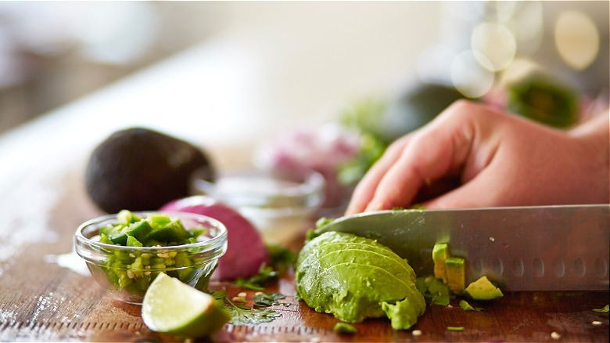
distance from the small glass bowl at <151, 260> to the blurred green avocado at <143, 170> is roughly 20 cm
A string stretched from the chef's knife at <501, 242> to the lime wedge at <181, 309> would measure 17 cm.
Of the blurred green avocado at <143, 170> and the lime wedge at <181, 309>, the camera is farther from the blurred green avocado.
